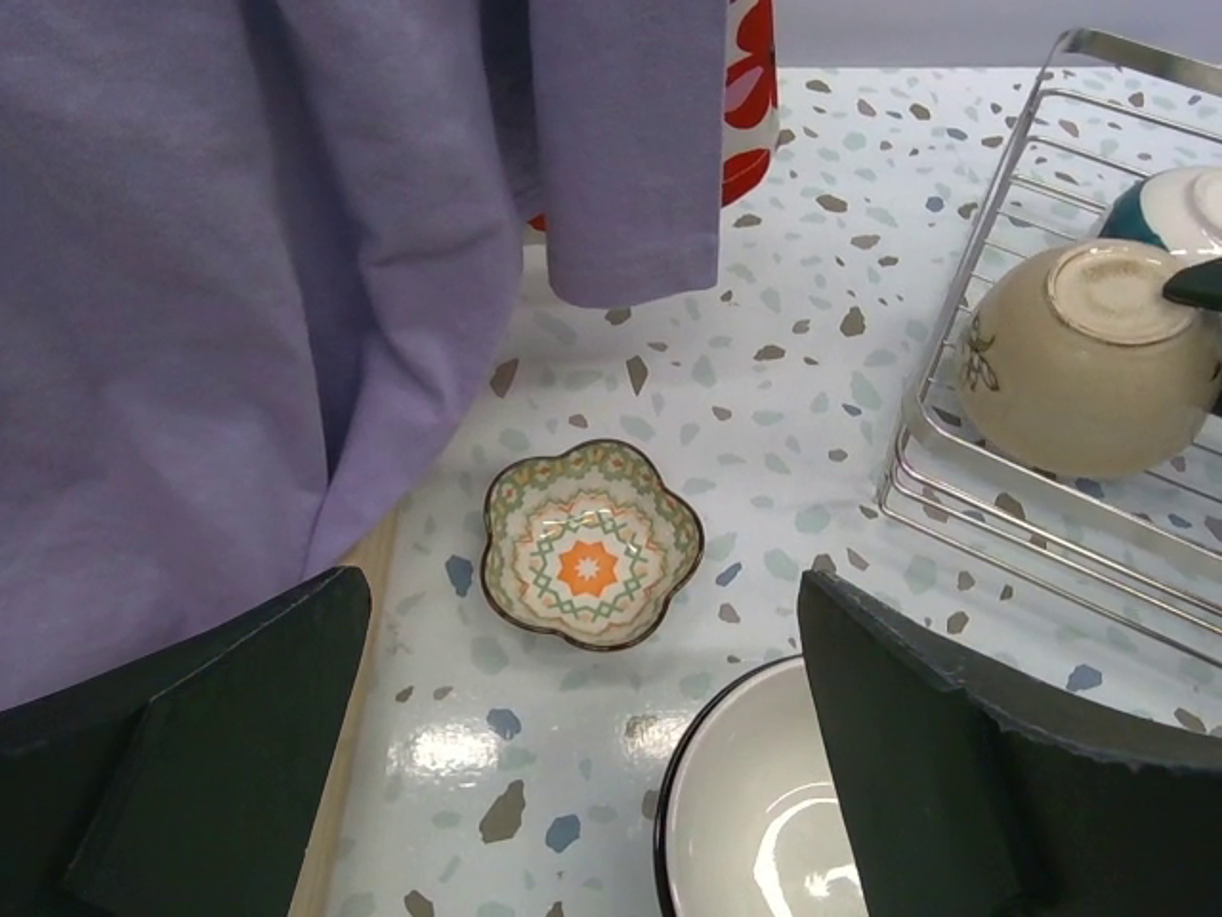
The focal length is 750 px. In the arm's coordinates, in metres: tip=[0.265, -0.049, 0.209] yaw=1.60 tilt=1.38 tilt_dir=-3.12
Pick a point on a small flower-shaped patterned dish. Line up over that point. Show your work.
Small flower-shaped patterned dish: at (592, 553)
Going straight down, the gripper lands at: (590, 758)
Offset right in the image ≈ 0.000 m
Offset up in the image ≈ 0.092 m
Image right, in the arm's axes = (cos(yaw), sin(yaw)) = (cos(1.60), sin(1.60)) = (-0.029, 1.000)
Image up, in the arm's axes = (-sin(yaw), cos(yaw)) = (-1.000, -0.029)
Move = offset right × image right + offset up × image up = 0.000 × (-0.029, 1.000) + 0.092 × (-1.000, -0.029) = (-0.092, -0.003) m
New position = tip + move = (0.265, -0.049) + (-0.092, -0.003) = (0.173, -0.052) m
Distance to move = √((-0.092)² + (-0.003)²) = 0.092 m
Lined up before moving (within 0.02 m)? 0.092 ≥ 0.02, so no
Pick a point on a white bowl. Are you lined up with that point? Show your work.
White bowl: at (749, 835)
Going straight down, the gripper lands at: (590, 758)
Offset right in the image ≈ 0.055 m
Offset up in the image ≈ -0.036 m
Image right, in the arm's axes = (cos(yaw), sin(yaw)) = (cos(1.60), sin(1.60)) = (-0.029, 1.000)
Image up, in the arm's axes = (-sin(yaw), cos(yaw)) = (-1.000, -0.029)
Move = offset right × image right + offset up × image up = 0.055 × (-0.029, 1.000) + (-0.036) × (-1.000, -0.029) = (0.034, 0.056) m
New position = tip + move = (0.265, -0.049) + (0.034, 0.056) = (0.299, 0.007) m
Distance to move = √(0.034² + 0.056²) = 0.066 m
Lined up (within 0.02 m)? 0.066 ≥ 0.02, so no
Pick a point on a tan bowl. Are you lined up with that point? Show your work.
Tan bowl: at (1089, 373)
Going straight down, the gripper lands at: (590, 758)
Offset right in the image ≈ 0.217 m
Offset up in the image ≈ 0.143 m
Image right, in the arm's axes = (cos(yaw), sin(yaw)) = (cos(1.60), sin(1.60)) = (-0.029, 1.000)
Image up, in the arm's axes = (-sin(yaw), cos(yaw)) = (-1.000, -0.029)
Move = offset right × image right + offset up × image up = 0.217 × (-0.029, 1.000) + 0.143 × (-1.000, -0.029) = (-0.149, 0.213) m
New position = tip + move = (0.265, -0.049) + (-0.149, 0.213) = (0.116, 0.164) m
Distance to move = √((-0.149)² + 0.213²) = 0.260 m
Lined up (within 0.02 m)? 0.260 ≥ 0.02, so no
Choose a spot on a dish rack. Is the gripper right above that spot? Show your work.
Dish rack: at (1127, 549)
Going straight down, the gripper lands at: (590, 758)
Offset right in the image ≈ 0.275 m
Offset up in the image ≈ 0.099 m
Image right, in the arm's axes = (cos(yaw), sin(yaw)) = (cos(1.60), sin(1.60)) = (-0.029, 1.000)
Image up, in the arm's axes = (-sin(yaw), cos(yaw)) = (-1.000, -0.029)
Move = offset right × image right + offset up × image up = 0.275 × (-0.029, 1.000) + 0.099 × (-1.000, -0.029) = (-0.107, 0.272) m
New position = tip + move = (0.265, -0.049) + (-0.107, 0.272) = (0.158, 0.223) m
Distance to move = √((-0.107)² + 0.272²) = 0.292 m
Lined up (within 0.02 m)? 0.292 ≥ 0.02, so no
